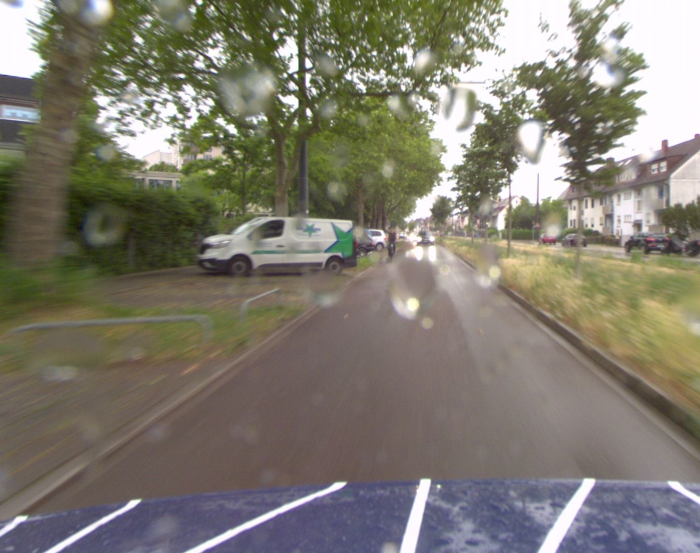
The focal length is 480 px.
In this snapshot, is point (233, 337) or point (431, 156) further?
point (431, 156)

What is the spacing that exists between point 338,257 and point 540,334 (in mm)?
9745

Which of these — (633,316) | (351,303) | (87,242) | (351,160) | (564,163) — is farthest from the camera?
(351,160)

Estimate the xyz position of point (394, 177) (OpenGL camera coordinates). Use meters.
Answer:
(4.09, 8.36, -40.35)

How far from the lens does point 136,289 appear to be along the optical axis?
12891 millimetres

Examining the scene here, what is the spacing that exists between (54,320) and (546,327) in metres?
7.19

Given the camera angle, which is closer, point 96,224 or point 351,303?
point 351,303

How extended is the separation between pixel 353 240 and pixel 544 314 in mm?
9268

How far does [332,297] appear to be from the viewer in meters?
12.6

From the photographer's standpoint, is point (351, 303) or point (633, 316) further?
point (351, 303)

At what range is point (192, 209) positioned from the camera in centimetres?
1938

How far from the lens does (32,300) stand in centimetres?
705

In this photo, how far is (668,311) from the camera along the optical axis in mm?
6817

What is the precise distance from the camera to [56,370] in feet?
20.1

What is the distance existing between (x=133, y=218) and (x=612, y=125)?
13.7 m

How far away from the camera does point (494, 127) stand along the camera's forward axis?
14806mm

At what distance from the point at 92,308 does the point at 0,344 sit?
1.31 meters

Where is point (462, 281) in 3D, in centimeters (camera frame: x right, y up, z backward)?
(401, -16, -1648)

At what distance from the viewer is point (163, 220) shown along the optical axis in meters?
17.4

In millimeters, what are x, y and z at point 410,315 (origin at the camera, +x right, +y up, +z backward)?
(1294, -769, -9703)

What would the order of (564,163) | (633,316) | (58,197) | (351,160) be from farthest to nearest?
(351,160) → (564,163) → (58,197) → (633,316)

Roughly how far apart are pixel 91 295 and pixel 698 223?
38.4 metres

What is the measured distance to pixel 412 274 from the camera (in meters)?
18.0
